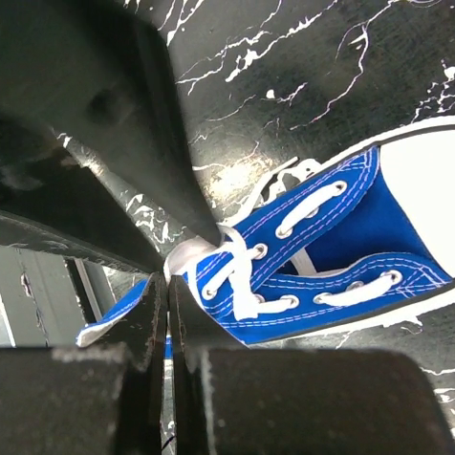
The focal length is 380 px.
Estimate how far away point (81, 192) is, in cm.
13.6
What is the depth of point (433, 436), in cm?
3.0
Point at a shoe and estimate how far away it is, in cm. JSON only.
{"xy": [365, 246], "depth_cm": 17.9}
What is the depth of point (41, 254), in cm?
38.6
